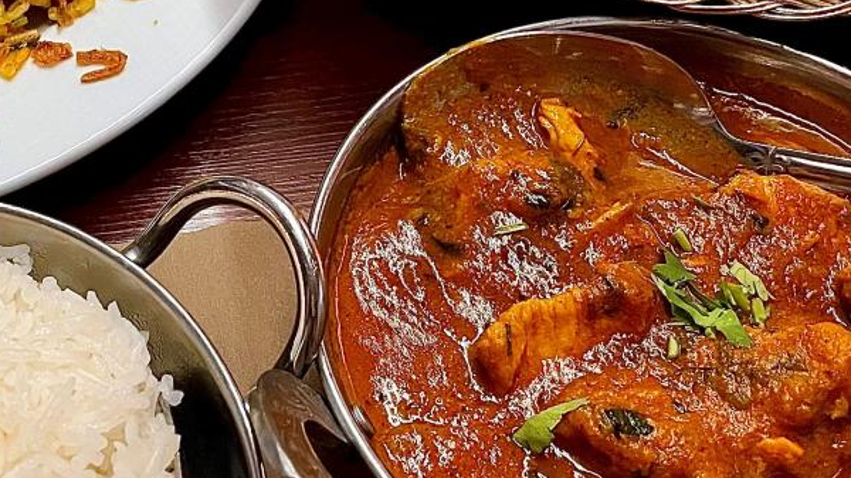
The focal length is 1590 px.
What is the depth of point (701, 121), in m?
0.378
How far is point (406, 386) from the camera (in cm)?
33.3
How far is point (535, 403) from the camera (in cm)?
33.0
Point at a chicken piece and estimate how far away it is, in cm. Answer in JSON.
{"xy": [735, 413], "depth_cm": 32.5}
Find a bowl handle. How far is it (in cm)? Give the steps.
Pixel: (282, 229)
Edges: (176, 190), (325, 314)
Apparent size = sqrt((325 - 176)**2 + (314 - 190)**2) = 194 px
Real size ~ 3.8 cm
Distance = focal length * real size / apparent size = 1590 * 3.8 / 194 = 31.1 cm
